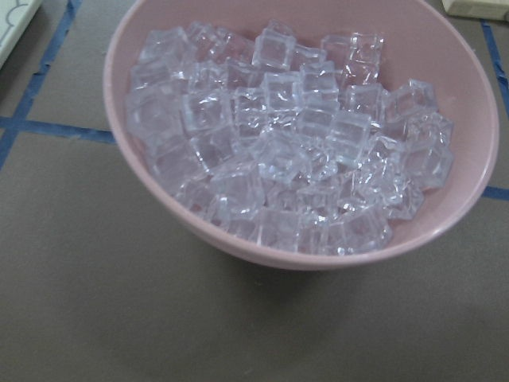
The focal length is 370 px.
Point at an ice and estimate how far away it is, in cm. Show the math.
Position in the image: (278, 230)
Endpoints: (259, 227), (297, 231)
Apparent size = sqrt((297 - 259)^2 + (231 - 227)^2) = 38 px
Actual size ≈ 2.0 cm
Depth = focal length * actual size / apparent size = 370 * 2.0 / 38 = 19.5 cm
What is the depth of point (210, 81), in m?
0.22
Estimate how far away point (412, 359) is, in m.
0.23
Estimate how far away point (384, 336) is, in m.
0.23
